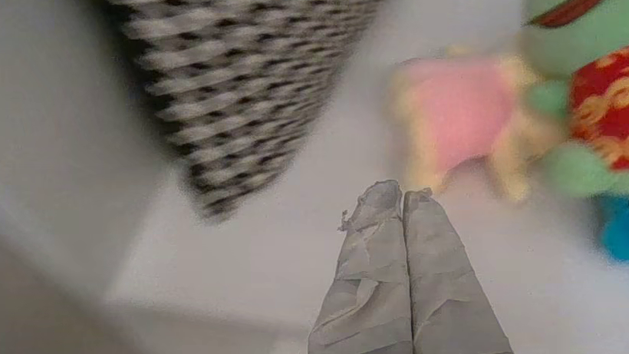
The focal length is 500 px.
> If I'm looking through this camera, how far away is pixel (287, 87)?
348 mm or so.
> If I'm looking through this camera, how far away is pixel (180, 276)?
346 mm or so.
> If I'm looking through this camera, how far away is pixel (326, 68)?
385 mm or so.
> If I'm looking through this camera, how far away is pixel (123, 263)?
354 mm or so.
